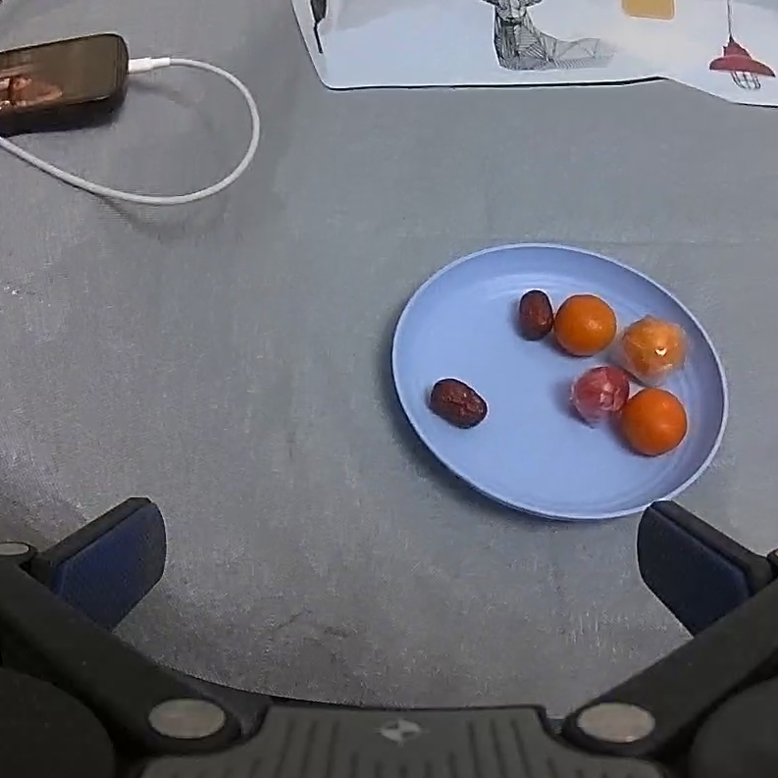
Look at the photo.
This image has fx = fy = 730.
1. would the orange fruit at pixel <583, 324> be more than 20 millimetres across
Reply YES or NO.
YES
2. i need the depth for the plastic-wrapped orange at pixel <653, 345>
406 millimetres
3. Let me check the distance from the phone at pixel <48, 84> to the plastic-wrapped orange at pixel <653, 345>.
359 millimetres
